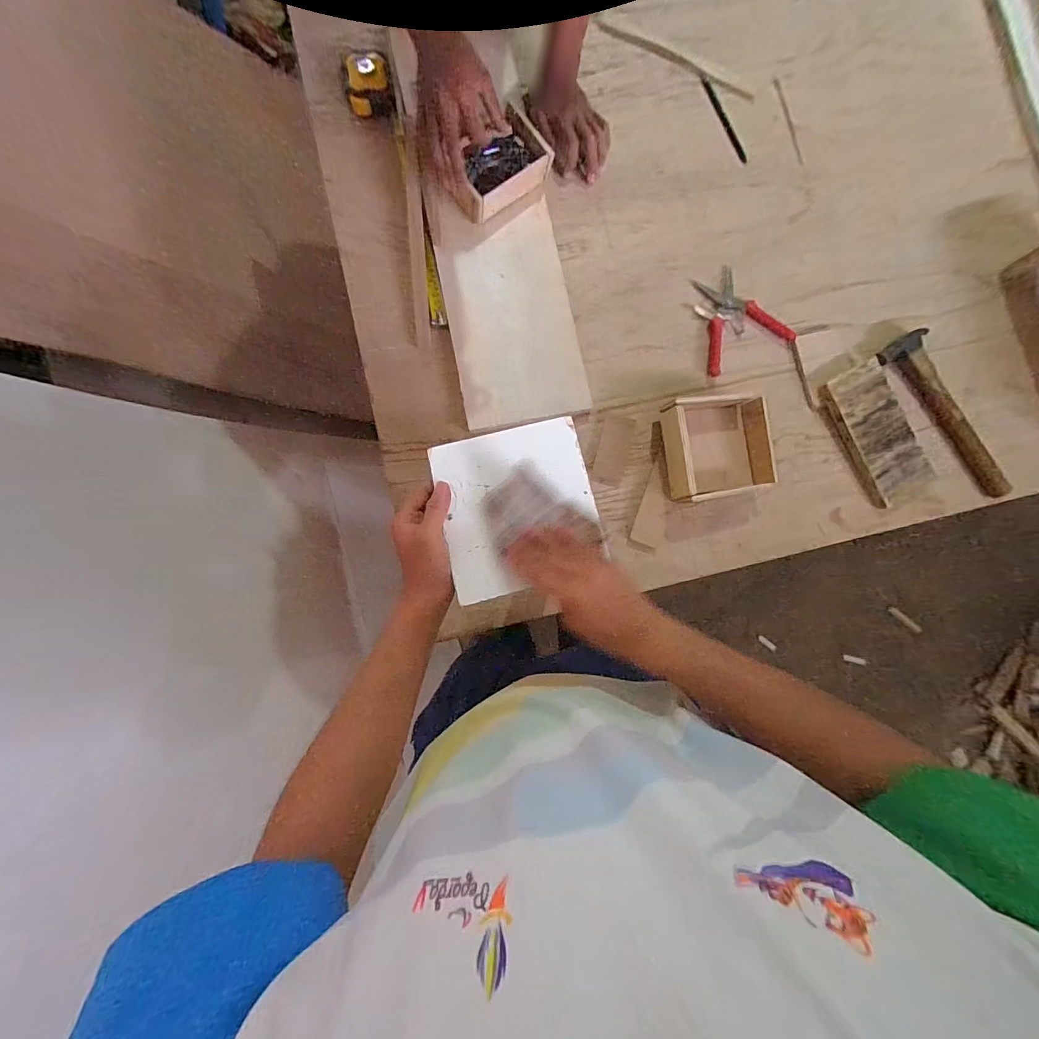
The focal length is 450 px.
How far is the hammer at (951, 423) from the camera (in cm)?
72.1
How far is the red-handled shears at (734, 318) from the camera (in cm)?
72.2
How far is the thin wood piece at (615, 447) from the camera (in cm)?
69.1
